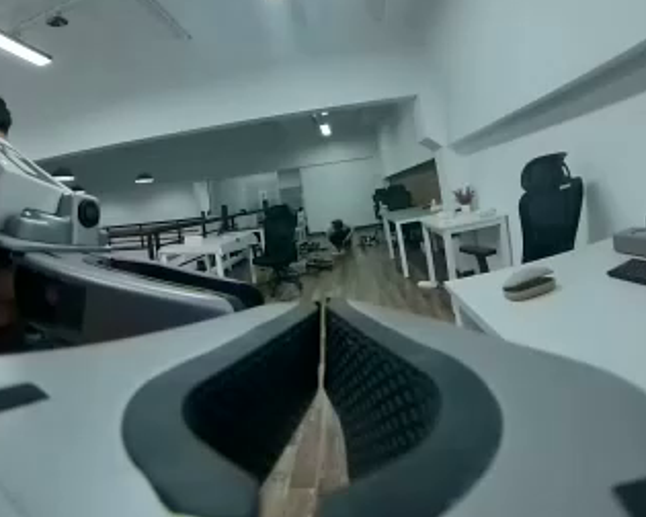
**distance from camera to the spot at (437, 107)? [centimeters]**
Its depth is about 313.2 centimeters.

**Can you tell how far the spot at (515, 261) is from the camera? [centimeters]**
Roughly 247.2 centimeters.

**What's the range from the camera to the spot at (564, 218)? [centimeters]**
I'd estimate 137.6 centimeters.

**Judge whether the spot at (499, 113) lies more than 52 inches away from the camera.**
yes

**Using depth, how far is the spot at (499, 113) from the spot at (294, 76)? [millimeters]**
Roughly 2371 millimeters.

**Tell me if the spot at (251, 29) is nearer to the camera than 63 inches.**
no

